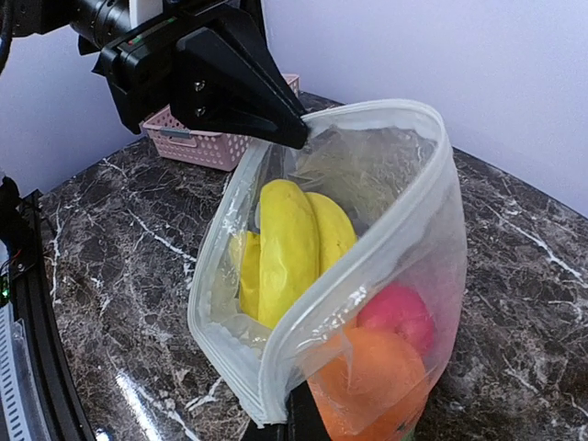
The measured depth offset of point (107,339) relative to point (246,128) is 15.2 centimeters.
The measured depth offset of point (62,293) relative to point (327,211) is 19.5 centimeters.
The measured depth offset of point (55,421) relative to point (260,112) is 7.6 centimeters.
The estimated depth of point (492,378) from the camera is 24.0 centimeters.
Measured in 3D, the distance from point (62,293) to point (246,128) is 40.0 centimeters.
